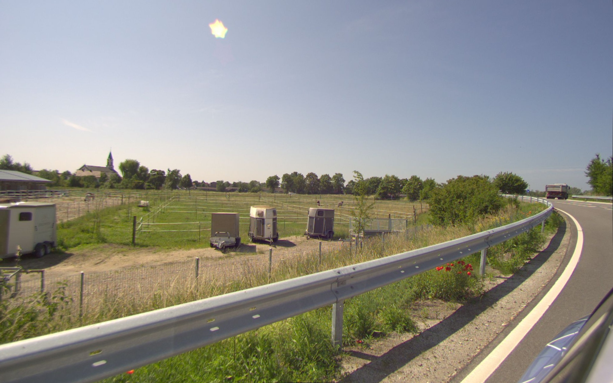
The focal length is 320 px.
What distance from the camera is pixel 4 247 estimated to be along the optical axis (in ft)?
48.8

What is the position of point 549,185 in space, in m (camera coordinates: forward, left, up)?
(63.13, -49.27, 0.37)

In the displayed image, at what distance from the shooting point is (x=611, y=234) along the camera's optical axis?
10.3 m

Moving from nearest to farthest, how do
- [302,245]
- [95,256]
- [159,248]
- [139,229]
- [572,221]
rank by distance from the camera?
[572,221] → [95,256] → [159,248] → [302,245] → [139,229]

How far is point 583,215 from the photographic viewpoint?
1747 centimetres

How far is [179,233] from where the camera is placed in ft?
92.7

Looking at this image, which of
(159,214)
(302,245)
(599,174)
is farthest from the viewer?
(599,174)

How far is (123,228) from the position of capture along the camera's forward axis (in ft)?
96.4

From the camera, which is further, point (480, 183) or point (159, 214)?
point (159, 214)

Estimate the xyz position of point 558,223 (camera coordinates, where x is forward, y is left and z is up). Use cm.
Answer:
(1296, -1048, -141)

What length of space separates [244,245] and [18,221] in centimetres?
1279

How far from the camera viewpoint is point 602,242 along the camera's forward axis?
28.8ft

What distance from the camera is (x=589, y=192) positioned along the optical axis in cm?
5333

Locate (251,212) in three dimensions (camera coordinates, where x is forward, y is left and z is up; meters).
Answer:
(26.48, 4.25, -1.99)

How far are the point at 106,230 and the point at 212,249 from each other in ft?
40.4

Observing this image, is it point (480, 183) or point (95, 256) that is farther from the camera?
point (480, 183)

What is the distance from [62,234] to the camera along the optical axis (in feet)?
73.4

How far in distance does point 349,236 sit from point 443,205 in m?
9.14

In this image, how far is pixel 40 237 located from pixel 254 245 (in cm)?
1233

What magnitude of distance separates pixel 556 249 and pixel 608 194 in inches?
2146

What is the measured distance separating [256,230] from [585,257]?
20434 millimetres

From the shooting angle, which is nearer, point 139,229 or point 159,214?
point 139,229

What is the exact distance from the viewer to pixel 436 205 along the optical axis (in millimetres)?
29429
